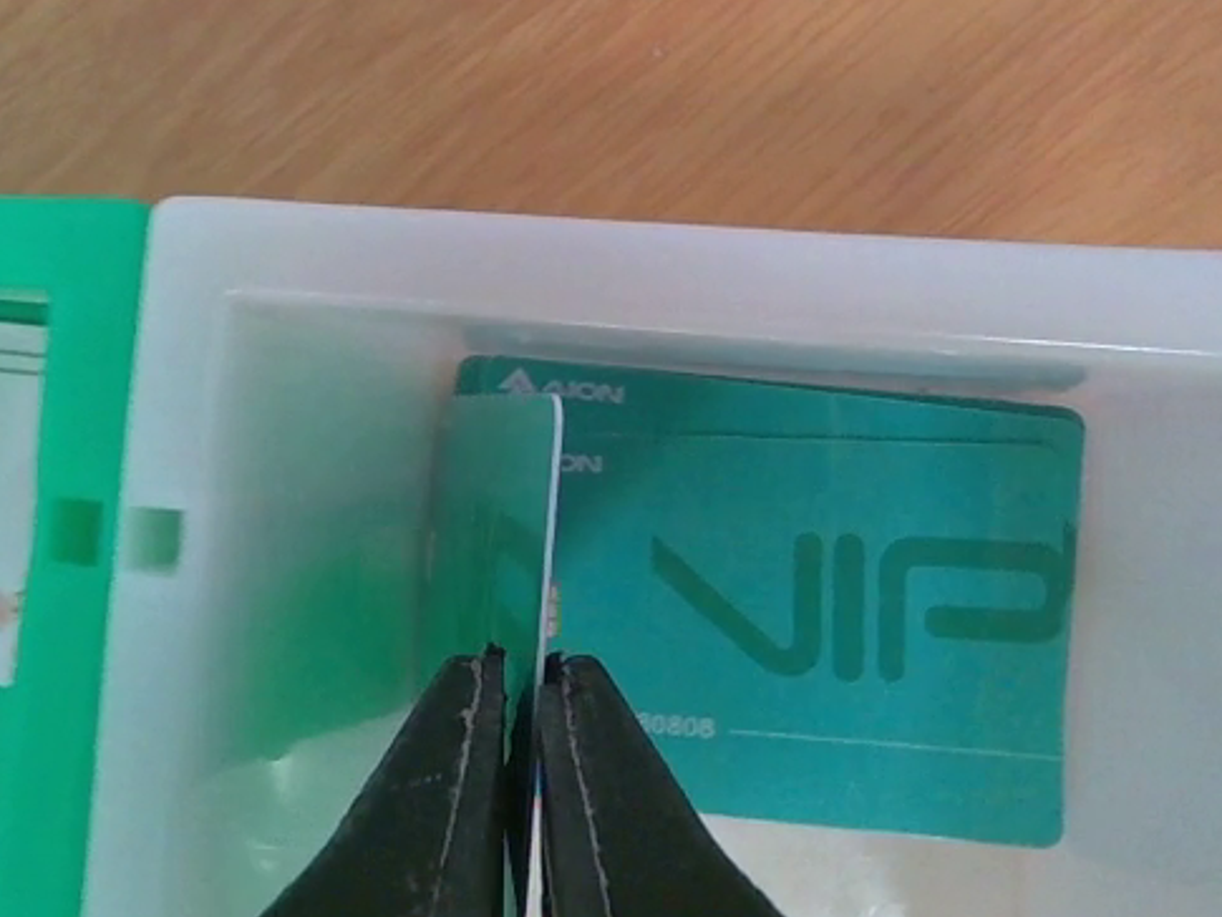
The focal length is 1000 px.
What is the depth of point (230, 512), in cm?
10.0
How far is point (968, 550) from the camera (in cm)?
13.4
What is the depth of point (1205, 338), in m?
0.081
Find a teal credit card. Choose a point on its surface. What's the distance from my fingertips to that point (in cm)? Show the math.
Where the fingertips would meet: at (520, 709), depth ≈ 9.5 cm
Teal credit card: at (820, 580), depth ≈ 13.7 cm
Forward = object depth - fingertip depth = 13.7 - 9.5 = 4.2 cm
Right of the fingertips ≈ 4.2 cm
Down from the fingertips ≈ -0.3 cm
Distance = sqrt(forward^2 + right^2 + down^2) = sqrt(4.2^2 + 4.2^2 + (-0.3)^2) = 5.9 cm
